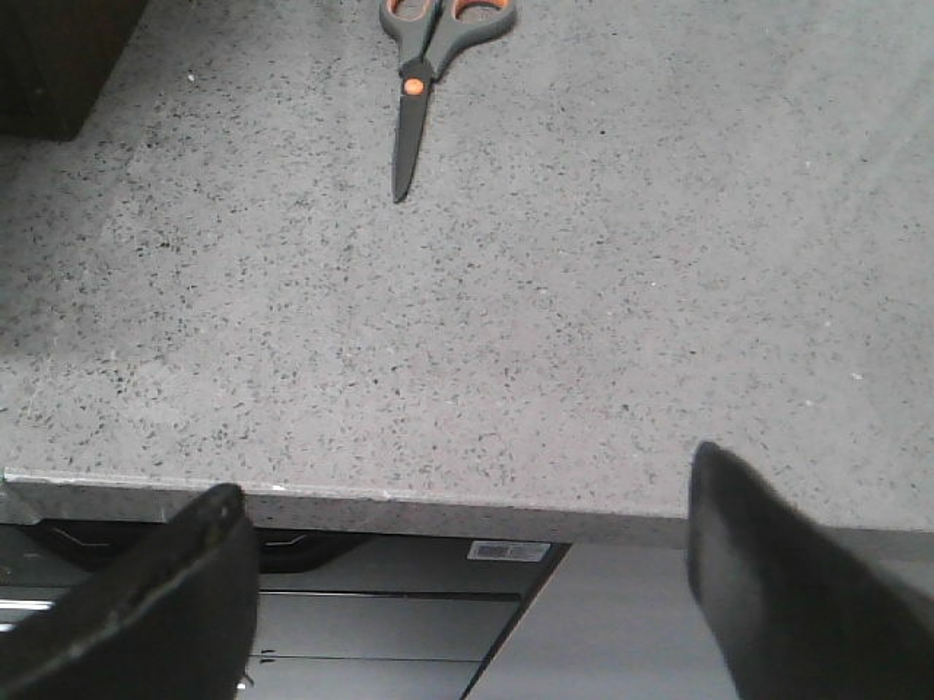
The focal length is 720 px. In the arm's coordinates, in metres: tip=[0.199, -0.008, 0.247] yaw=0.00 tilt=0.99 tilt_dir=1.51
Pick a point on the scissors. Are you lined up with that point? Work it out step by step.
Scissors: at (432, 37)
Going straight down, the gripper lands at: (445, 693)
Offset right in the image ≈ -0.010 m
Offset up in the image ≈ 0.340 m
Image right, in the arm's axes = (cos(yaw), sin(yaw)) = (cos(0.00), sin(0.00)) = (1.000, 0.000)
Image up, in the arm's axes = (-sin(yaw), cos(yaw)) = (0.000, 1.000)
Move = offset right × image right + offset up × image up = -0.010 × (1.000, 0.000) + 0.340 × (0.000, 1.000) = (-0.010, 0.340) m
Goal = tip + move = (0.199, -0.008) + (-0.010, 0.340) = (0.189, 0.332) m
Length of the move = √((-0.010)² + 0.340²) = 0.340 m
Lined up (within 0.02 m)? 0.340 ≥ 0.02, so no
